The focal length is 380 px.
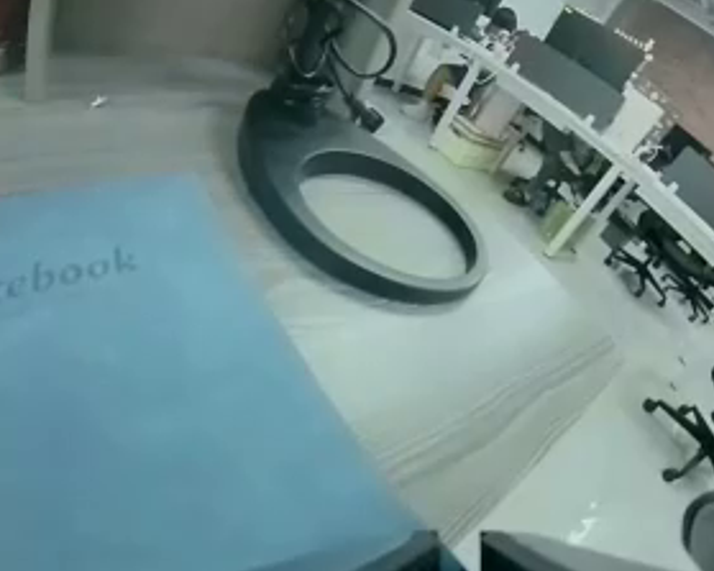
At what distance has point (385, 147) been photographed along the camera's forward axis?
302 mm

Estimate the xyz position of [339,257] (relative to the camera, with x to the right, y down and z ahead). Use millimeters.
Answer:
(-9, -13, 189)

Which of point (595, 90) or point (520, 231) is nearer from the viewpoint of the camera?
point (595, 90)

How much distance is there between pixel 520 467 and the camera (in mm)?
141

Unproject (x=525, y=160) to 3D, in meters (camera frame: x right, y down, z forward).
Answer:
(1.505, -1.216, 3.334)

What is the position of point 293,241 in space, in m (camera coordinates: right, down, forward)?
(-0.032, -0.022, 0.198)

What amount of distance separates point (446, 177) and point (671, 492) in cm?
219.0

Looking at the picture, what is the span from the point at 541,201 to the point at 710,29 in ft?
11.392

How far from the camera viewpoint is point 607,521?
95.3 centimetres

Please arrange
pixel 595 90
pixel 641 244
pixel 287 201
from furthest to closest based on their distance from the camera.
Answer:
pixel 641 244, pixel 595 90, pixel 287 201

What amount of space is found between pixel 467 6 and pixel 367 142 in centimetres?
288.3

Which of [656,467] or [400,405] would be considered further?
[656,467]

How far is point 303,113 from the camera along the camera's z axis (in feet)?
0.888

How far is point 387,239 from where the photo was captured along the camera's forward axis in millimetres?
235

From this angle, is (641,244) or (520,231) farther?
(641,244)

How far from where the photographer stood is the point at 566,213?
227.6 centimetres

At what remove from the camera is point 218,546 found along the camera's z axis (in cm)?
11.2

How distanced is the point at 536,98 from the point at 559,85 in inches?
6.07

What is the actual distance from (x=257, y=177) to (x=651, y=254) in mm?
3335

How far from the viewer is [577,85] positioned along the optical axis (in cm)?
188.5

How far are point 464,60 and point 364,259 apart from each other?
356.0 centimetres

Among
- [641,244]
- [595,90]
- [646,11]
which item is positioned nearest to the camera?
[595,90]

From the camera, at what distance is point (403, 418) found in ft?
0.470
